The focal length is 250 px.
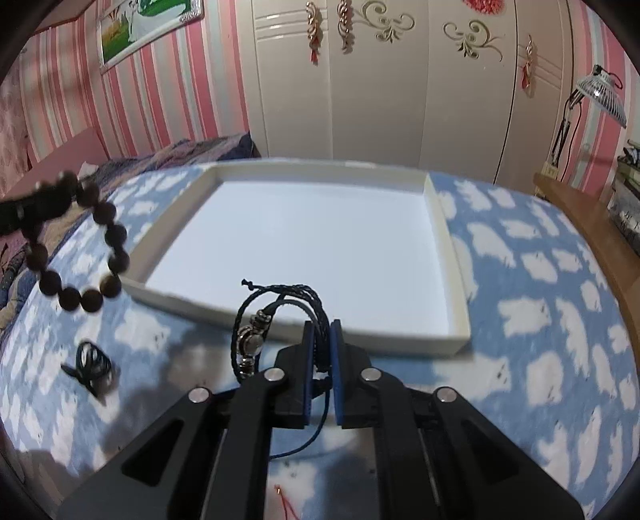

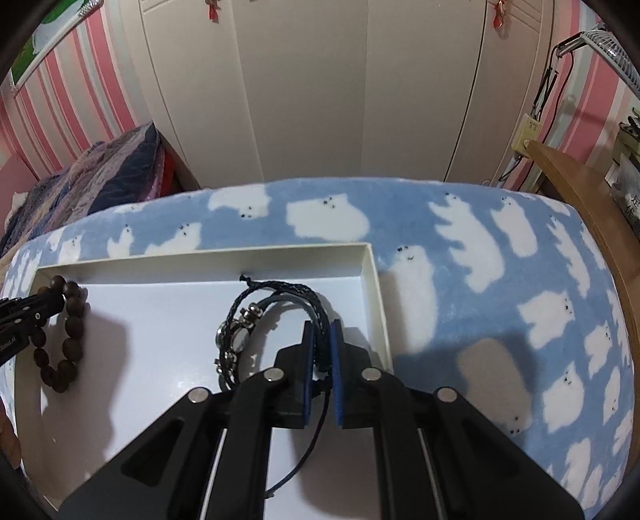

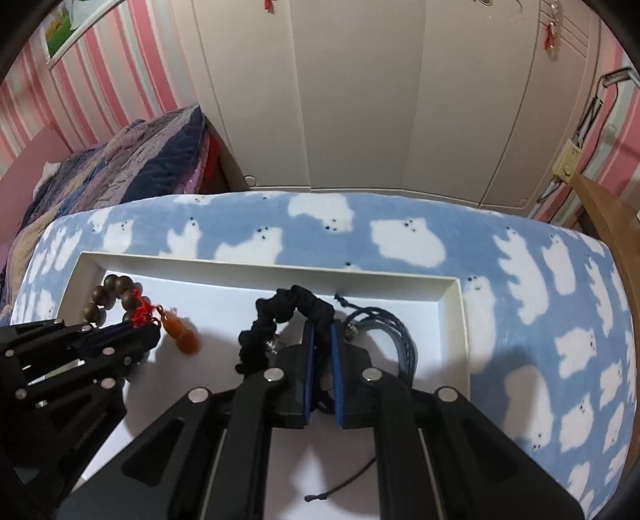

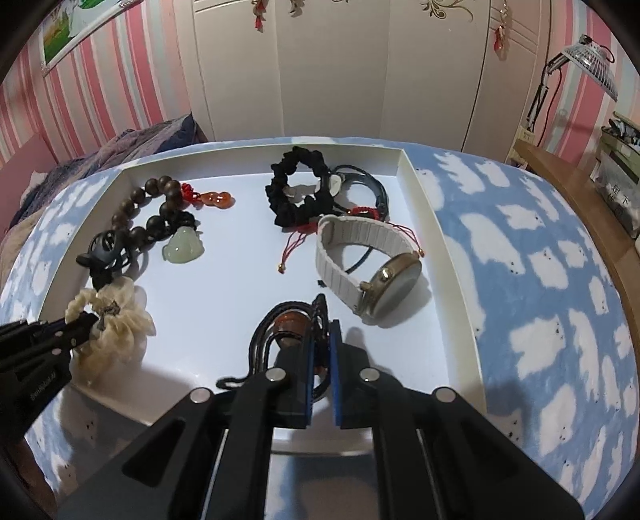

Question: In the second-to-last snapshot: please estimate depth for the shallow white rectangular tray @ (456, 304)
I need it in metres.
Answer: ~0.137 meters

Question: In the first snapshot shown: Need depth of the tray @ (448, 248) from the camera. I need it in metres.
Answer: ~0.215 meters

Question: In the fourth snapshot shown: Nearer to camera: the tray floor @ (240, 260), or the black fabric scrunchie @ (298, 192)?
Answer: The tray floor

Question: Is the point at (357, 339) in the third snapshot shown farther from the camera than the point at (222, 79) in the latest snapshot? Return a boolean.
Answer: False

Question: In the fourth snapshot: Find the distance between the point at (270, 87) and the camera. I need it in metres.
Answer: ~0.769 meters

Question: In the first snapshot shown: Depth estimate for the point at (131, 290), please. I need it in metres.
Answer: ~0.196 meters

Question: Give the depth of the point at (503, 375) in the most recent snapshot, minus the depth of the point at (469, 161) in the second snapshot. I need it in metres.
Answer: -0.772 meters

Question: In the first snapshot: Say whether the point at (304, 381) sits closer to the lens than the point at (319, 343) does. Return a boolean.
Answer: True

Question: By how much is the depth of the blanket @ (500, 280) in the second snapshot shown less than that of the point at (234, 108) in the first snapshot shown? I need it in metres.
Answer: 1.235 meters

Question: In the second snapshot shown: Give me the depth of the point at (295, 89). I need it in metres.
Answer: ~0.679 meters

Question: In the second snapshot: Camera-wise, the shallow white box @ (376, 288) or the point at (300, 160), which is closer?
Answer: The shallow white box @ (376, 288)

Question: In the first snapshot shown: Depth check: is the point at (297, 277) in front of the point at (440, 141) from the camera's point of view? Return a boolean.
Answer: True

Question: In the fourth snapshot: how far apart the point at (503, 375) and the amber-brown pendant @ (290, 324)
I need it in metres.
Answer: ~0.150 meters

